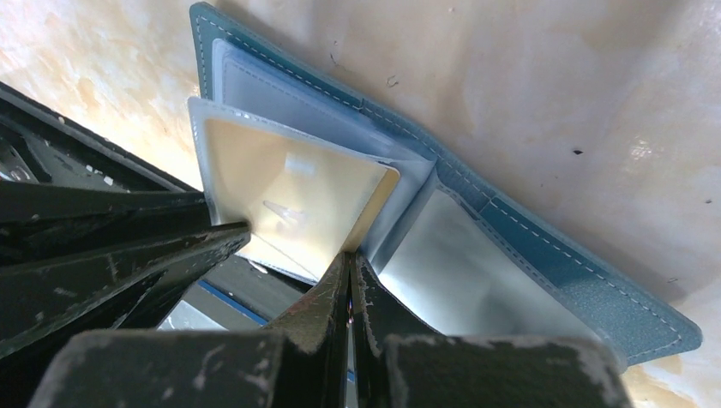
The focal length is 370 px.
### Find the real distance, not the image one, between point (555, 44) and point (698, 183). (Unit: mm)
Around 41 millimeters, point to point.

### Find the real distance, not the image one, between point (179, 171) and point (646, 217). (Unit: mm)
Around 190 millimeters, point to point.

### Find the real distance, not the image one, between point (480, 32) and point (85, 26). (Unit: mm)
Around 160 millimeters, point to point.

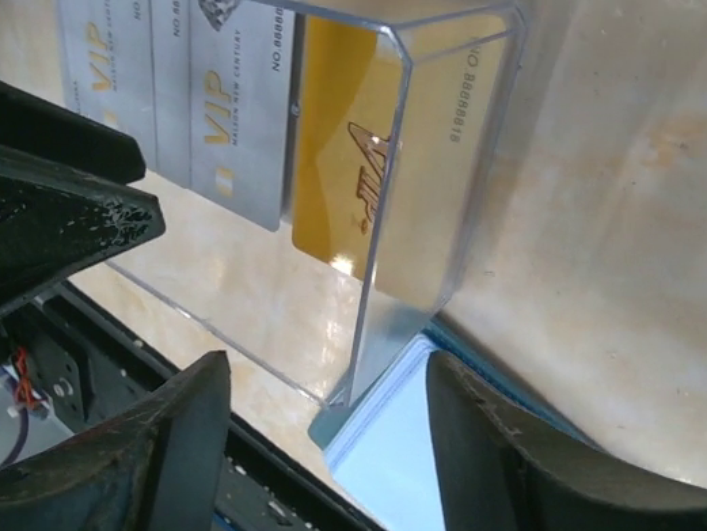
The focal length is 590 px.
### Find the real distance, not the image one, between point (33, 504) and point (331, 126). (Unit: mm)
Around 135 millimeters, point to point.

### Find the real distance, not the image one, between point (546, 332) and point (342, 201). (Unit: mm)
Around 73 millimeters, point to point.

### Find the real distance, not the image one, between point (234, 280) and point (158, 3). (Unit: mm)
Around 112 millimeters, point to point.

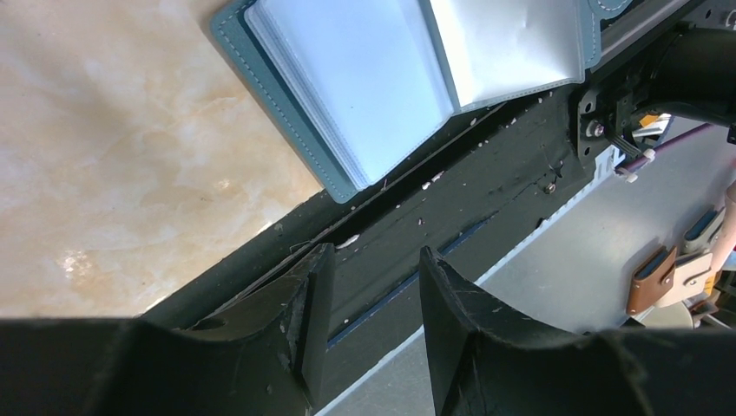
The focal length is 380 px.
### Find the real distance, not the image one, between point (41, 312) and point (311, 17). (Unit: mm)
Around 160 millimeters, point to point.

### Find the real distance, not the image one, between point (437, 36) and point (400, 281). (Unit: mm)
Around 157 millimeters, point to point.

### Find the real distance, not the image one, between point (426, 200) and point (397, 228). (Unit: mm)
Around 26 millimeters, point to point.

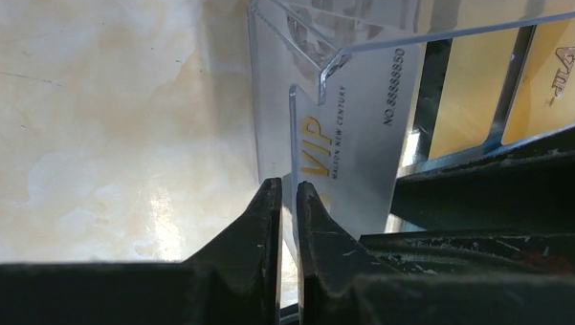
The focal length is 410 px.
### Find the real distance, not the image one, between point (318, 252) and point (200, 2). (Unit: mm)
Around 91 millimeters, point to point.

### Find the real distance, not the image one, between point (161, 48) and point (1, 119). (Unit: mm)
Around 55 millimeters, point to point.

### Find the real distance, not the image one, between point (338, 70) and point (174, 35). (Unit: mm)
Around 56 millimeters, point to point.

